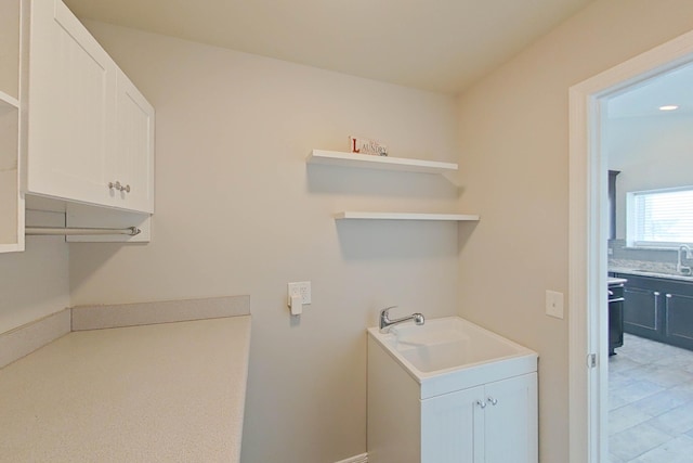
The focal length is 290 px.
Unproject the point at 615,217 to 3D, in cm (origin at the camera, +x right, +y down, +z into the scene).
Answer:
(399, -21, 426)

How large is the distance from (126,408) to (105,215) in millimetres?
982

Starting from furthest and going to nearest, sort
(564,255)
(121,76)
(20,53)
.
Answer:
(564,255), (121,76), (20,53)

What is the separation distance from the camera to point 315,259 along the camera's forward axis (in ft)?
5.71

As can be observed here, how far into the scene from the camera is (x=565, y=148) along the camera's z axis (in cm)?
135

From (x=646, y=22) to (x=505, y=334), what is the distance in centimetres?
154

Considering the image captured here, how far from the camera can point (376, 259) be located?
73.8 inches

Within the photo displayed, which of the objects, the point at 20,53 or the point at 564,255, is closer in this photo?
the point at 20,53

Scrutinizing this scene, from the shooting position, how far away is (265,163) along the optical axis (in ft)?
5.40

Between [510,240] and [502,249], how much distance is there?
82 mm

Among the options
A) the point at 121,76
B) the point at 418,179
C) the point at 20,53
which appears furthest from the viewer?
the point at 418,179

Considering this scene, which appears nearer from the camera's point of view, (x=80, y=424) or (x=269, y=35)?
(x=80, y=424)

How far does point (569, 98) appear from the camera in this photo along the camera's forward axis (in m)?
1.33

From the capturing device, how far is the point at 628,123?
3.89 meters

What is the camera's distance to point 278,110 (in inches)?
65.9

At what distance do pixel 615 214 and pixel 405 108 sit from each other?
169 inches

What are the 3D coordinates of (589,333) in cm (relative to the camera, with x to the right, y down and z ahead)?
(108, 45, 128)

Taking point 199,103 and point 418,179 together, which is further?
point 418,179

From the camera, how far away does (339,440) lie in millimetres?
1783

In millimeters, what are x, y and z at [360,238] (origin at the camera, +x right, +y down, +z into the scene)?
(87, 42, 1836)

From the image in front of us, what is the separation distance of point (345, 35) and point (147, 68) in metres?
1.02

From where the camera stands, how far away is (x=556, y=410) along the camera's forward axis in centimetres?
142

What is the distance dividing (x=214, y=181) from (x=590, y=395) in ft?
6.83
